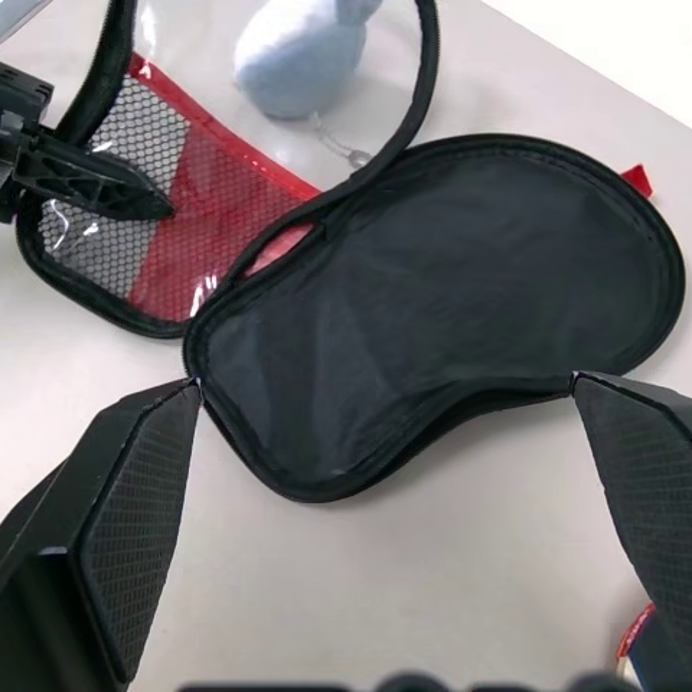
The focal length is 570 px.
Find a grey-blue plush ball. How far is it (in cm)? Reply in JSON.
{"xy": [296, 49], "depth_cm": 33.4}
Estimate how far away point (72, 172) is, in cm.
25.9
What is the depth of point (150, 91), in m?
0.284
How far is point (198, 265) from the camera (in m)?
0.295
